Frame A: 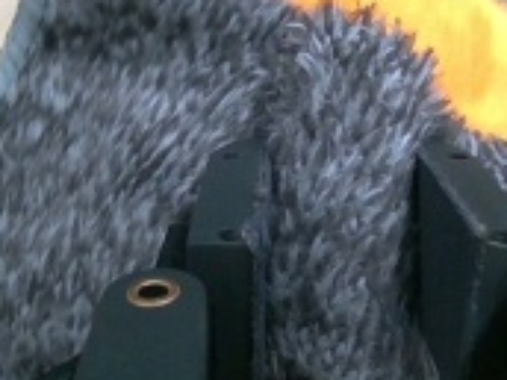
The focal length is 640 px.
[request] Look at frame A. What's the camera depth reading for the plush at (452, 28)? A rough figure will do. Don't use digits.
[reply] fourteen centimetres
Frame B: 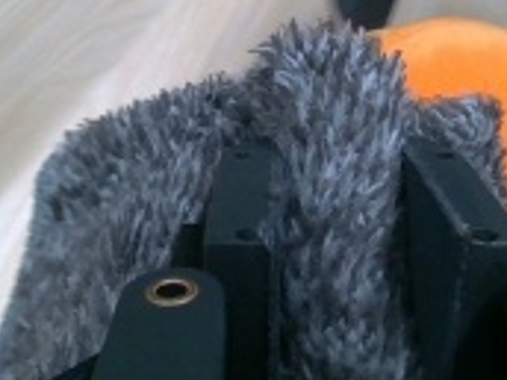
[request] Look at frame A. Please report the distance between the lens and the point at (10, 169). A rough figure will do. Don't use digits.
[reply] twelve centimetres
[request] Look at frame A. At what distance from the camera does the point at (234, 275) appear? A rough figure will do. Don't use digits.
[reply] eight centimetres
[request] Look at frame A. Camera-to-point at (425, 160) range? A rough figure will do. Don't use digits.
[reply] nine centimetres
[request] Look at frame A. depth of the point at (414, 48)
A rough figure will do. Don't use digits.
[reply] twelve centimetres
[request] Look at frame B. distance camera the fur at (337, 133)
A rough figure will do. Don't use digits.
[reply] ten centimetres
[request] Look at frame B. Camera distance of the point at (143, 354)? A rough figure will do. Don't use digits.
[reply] six centimetres
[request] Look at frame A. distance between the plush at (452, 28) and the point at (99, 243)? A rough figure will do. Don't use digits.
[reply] nine centimetres
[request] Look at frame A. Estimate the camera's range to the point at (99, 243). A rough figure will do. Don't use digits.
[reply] eleven centimetres
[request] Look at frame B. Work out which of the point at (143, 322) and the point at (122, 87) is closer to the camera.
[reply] the point at (143, 322)
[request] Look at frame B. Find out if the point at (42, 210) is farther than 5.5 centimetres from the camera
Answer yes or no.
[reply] yes
